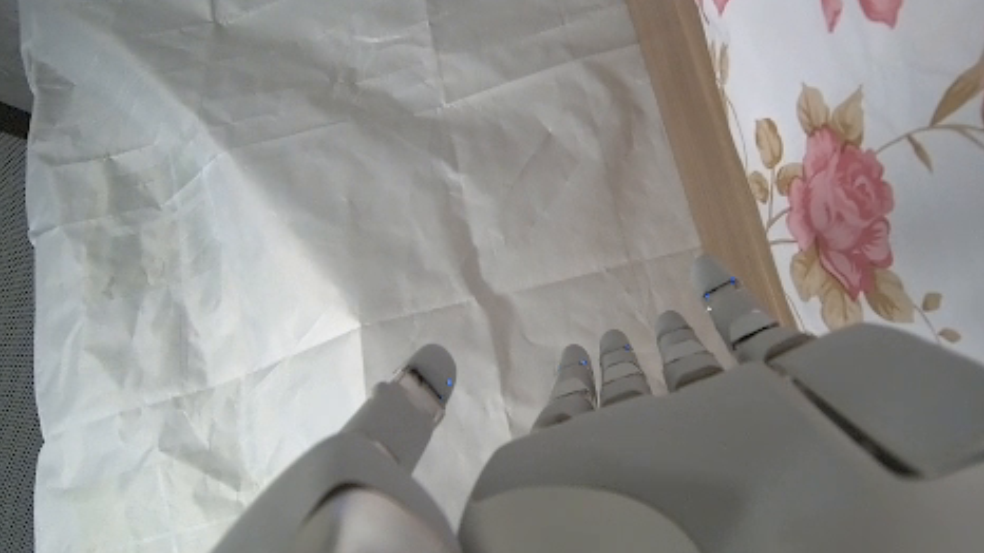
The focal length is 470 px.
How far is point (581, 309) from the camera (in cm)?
49.1
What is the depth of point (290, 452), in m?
0.50
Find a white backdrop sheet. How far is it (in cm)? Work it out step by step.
Location: (353, 169)
Endpoints: (36, 264), (695, 245)
Apparent span = sqrt((695 - 36)^2 + (264 - 245)^2) = 659 px
Real span ≈ 81.6 cm
Distance from the camera = focal length * real span / apparent span = 470 * 81.6 / 659 = 58.2 cm
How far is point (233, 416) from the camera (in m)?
0.53
